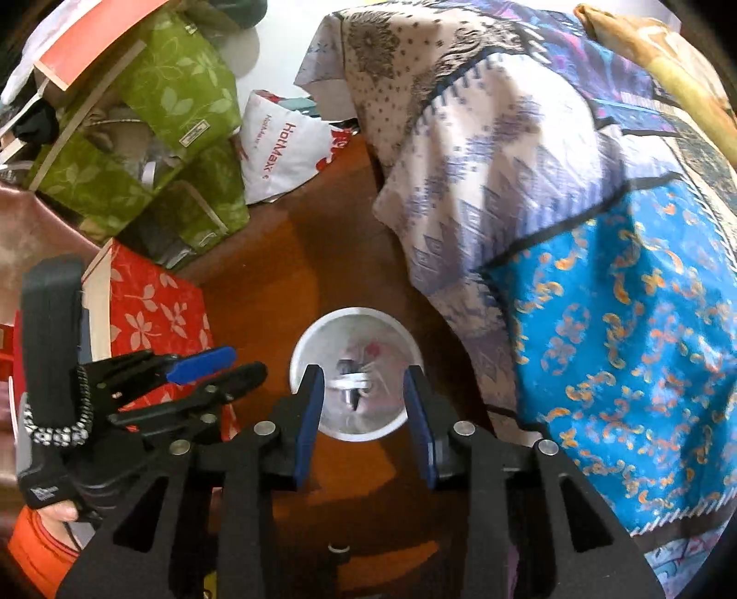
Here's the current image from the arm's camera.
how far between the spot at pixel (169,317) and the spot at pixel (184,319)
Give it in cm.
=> 6.0 centimeters
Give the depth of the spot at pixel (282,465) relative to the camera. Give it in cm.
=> 6.6 centimeters
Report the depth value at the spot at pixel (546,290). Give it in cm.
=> 13.8 centimeters
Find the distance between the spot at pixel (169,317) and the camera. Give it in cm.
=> 51.9 centimeters
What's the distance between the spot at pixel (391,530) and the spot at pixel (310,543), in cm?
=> 19.7 centimeters
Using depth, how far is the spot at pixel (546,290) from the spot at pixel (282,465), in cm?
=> 15.6 centimeters
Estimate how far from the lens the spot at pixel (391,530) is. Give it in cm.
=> 45.1 centimeters
